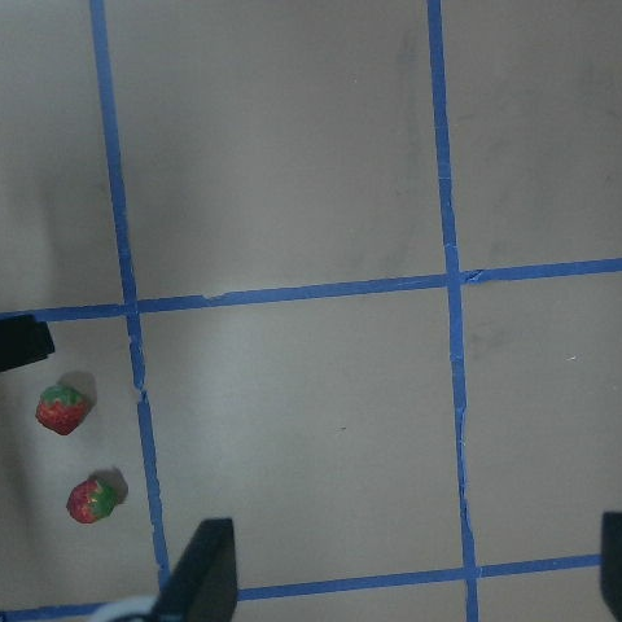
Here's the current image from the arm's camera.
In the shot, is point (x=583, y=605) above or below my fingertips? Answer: Below.
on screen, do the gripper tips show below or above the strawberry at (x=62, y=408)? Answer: Below.
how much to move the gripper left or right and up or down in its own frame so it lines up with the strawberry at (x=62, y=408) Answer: Left by 23.3 centimetres, down by 3.8 centimetres.
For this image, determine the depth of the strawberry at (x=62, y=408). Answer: 42.9 centimetres.
